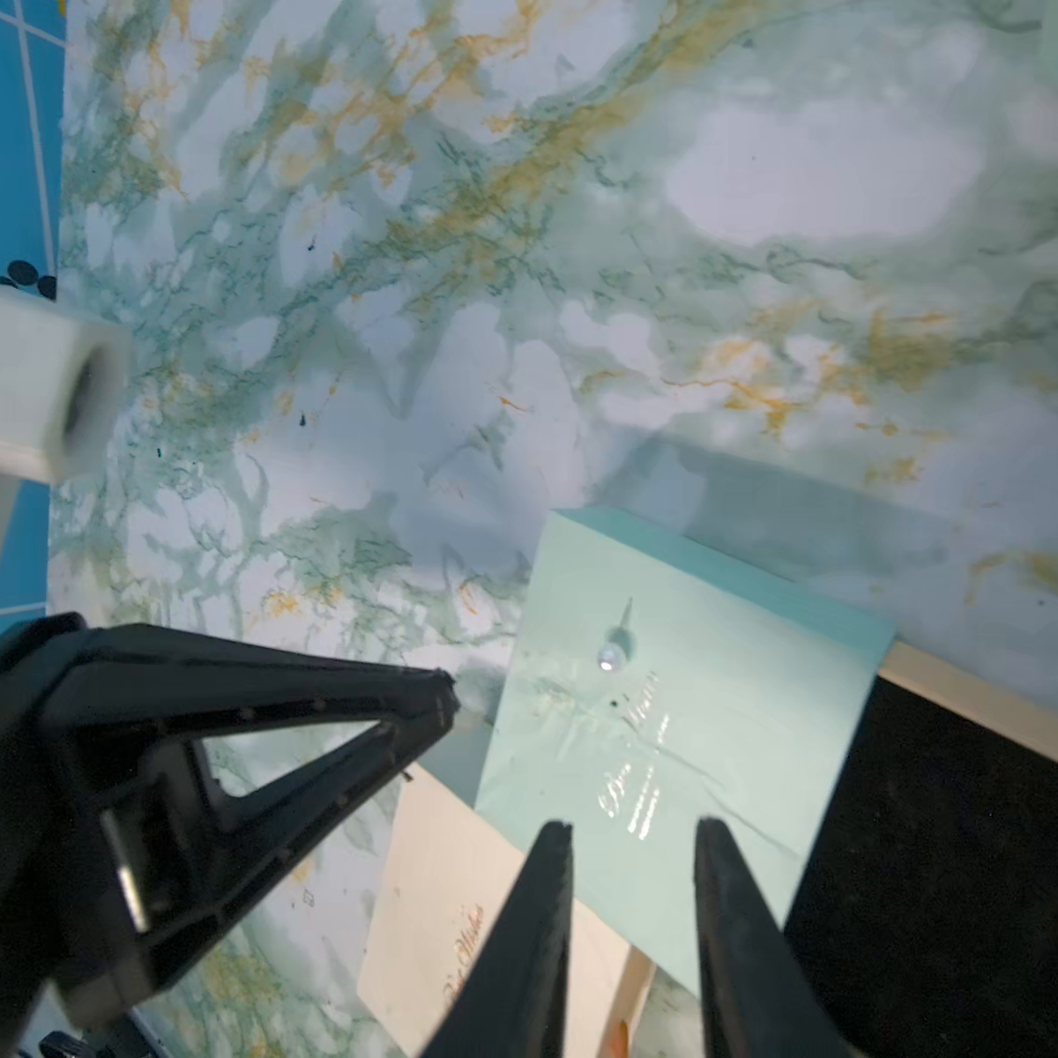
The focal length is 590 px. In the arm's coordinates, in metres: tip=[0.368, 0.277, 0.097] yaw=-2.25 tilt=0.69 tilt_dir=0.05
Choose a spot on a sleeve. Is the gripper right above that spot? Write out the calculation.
Sleeve: pixel (680, 733)
Where the gripper would land: (727, 752)
Gap right in the image ≈ -0.013 m
Gap up in the image ≈ 0.003 m
Image right, in the arm's axes = (cos(yaw), sin(yaw)) = (cos(-2.25), sin(-2.25)) = (-0.628, -0.778)
Image up, in the arm's axes = (-sin(yaw), cos(yaw)) = (0.778, -0.628)
Move = gap right × image right + gap up × image up = -0.013 × (-0.628, -0.778) + 0.003 × (0.778, -0.628) = (0.010, 0.008) m
Target = tip + move = (0.368, 0.277) + (0.010, 0.008) = (0.378, 0.285) m
Length of the move = √(0.010² + 0.008²) = 0.013 m
Lined up (within 0.02 m)? 0.013 < 0.02, so yes
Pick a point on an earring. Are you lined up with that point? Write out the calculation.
Earring: pixel (611, 655)
Where the gripper would land: (727, 752)
Gap right in the image ≈ -0.031 m
Gap up in the image ≈ 0.019 m
Image right, in the arm's axes = (cos(yaw), sin(yaw)) = (cos(-2.25), sin(-2.25)) = (-0.628, -0.778)
Image up, in the arm's axes = (-sin(yaw), cos(yaw)) = (0.778, -0.628)
Move = gap right × image right + gap up × image up = -0.031 × (-0.628, -0.778) + 0.019 × (0.778, -0.628) = (0.034, 0.012) m
Target = tip + move = (0.368, 0.277) + (0.034, 0.012) = (0.402, 0.289) m
Length of the move = √(0.034² + 0.012²) = 0.036 m
Lined up (within 0.02 m)? 0.036 ≥ 0.02, so no
